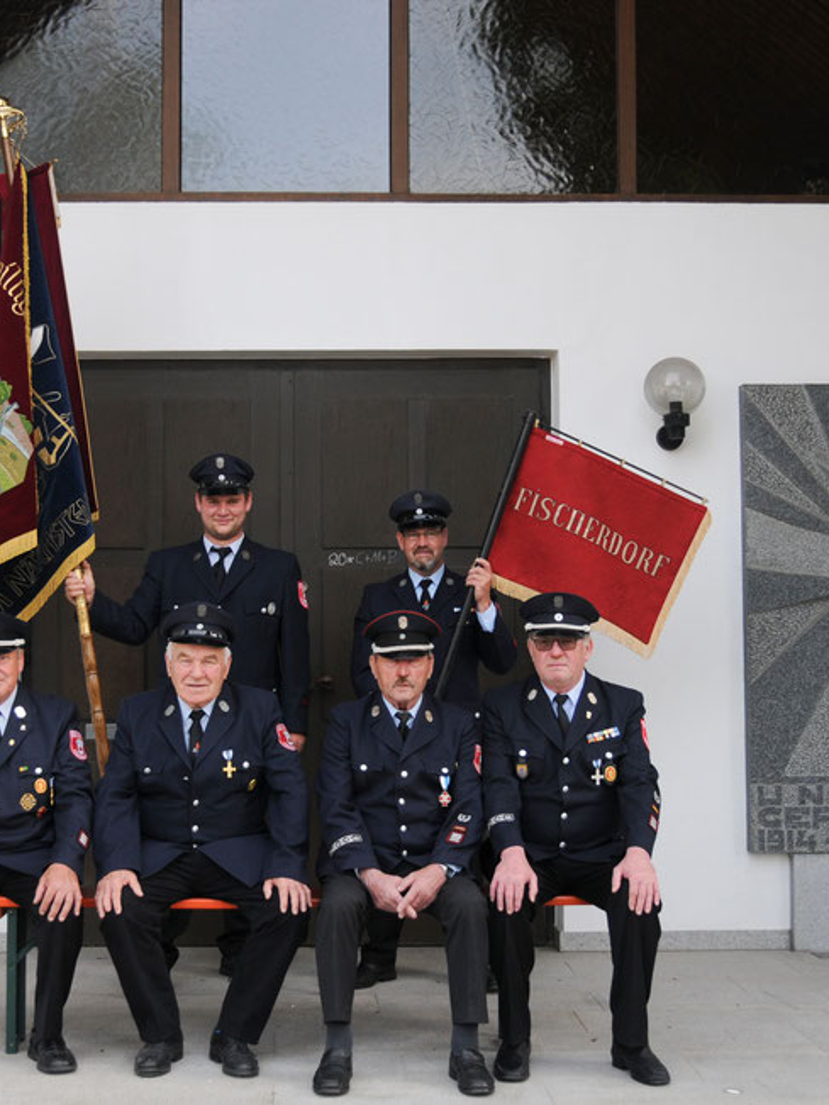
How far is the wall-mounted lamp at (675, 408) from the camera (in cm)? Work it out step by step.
Edges: (695, 363), (658, 446)
True size ~ 31.6 cm
Size in pixels = sqrt((695 - 658)**2 + (446 - 363)**2) = 91 px
Focal length ~ 1440 px
Distance from the camera = focal length * true size / size in pixels = 1440 * 31.6 / 91 = 500.0 cm
